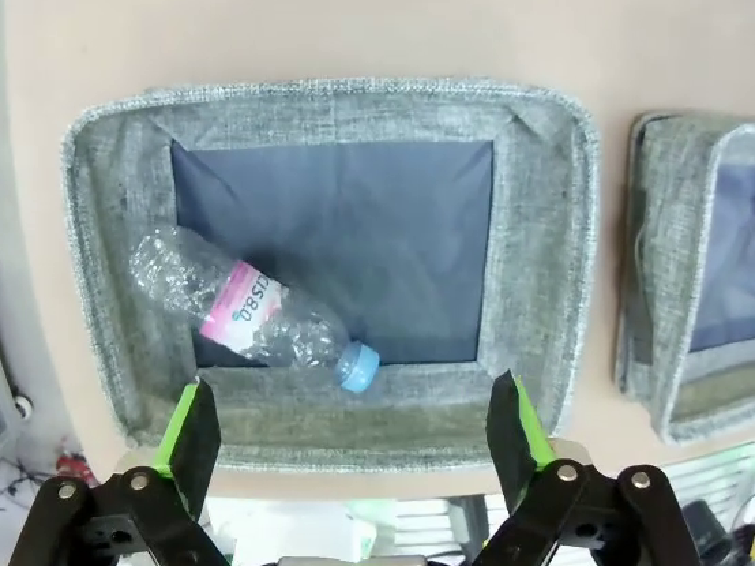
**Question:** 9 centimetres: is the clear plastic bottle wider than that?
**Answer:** No.

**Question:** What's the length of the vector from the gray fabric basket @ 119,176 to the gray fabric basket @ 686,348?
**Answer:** 37.3 centimetres.

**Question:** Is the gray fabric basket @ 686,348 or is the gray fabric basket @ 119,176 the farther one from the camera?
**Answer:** The gray fabric basket @ 119,176.

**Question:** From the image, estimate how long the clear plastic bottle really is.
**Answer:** 17.2 centimetres.

